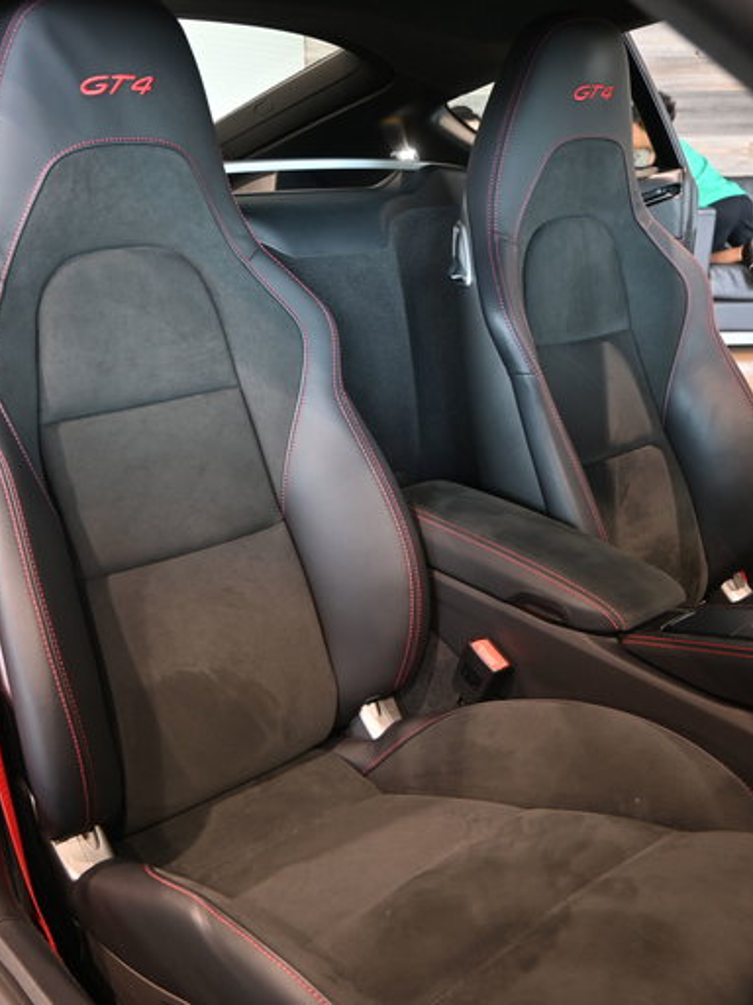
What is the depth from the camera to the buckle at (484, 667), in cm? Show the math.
Edge pixels: (484, 637), (484, 701)
Actual span across the view: about 7.5 cm
Apparent span = 701 - 637 = 64 px
Focal length: about 1000 px
Depth = focal length * actual span / apparent span = 1000 * 7.5 / 64 = 117.2 cm
